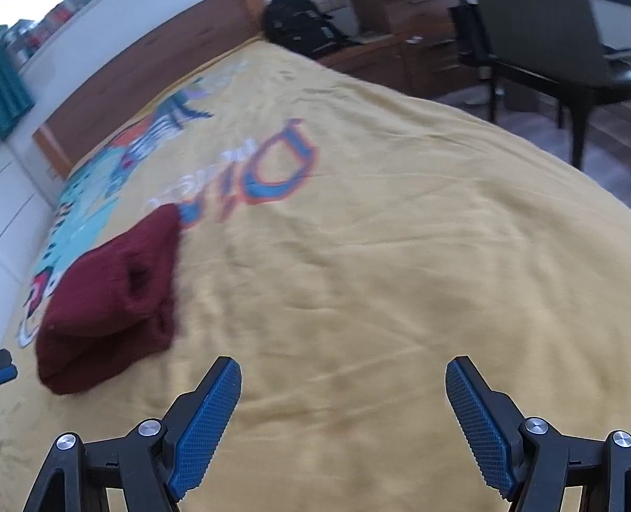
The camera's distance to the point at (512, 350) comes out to 0.174m.
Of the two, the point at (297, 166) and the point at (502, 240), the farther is the point at (297, 166).
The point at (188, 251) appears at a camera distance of 0.410m.
